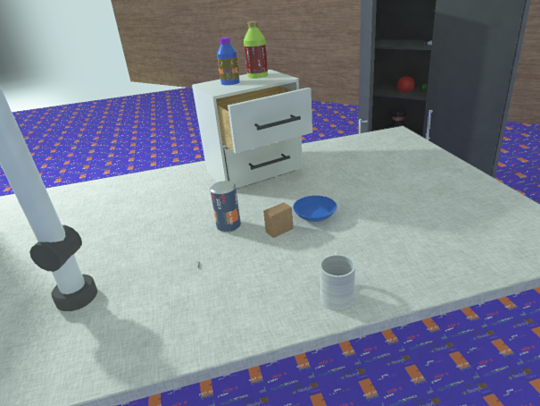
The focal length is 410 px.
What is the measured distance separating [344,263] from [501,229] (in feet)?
1.472

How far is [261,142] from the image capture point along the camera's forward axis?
1146 mm

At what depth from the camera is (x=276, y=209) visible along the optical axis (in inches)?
40.10

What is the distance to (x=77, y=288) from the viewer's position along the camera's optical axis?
0.860 meters

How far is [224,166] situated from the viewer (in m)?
1.222

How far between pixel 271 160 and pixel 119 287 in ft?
1.874

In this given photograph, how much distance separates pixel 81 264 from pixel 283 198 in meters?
0.563

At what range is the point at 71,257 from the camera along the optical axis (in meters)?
0.835

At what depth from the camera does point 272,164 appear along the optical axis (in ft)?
4.222

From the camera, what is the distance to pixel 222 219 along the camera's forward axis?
1.046 meters

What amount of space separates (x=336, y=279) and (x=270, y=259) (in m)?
0.233

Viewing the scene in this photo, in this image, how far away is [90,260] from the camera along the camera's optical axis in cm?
101.1

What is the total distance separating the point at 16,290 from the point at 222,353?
53.8cm

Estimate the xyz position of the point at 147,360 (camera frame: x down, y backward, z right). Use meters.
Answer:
(0.280, -0.734, -0.218)

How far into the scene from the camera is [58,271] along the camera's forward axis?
2.709ft

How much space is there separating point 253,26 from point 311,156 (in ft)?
1.575

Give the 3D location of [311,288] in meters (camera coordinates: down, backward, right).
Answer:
(0.179, -0.858, 0.089)

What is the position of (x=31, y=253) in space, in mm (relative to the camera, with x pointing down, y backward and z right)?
(97, -798, -464)
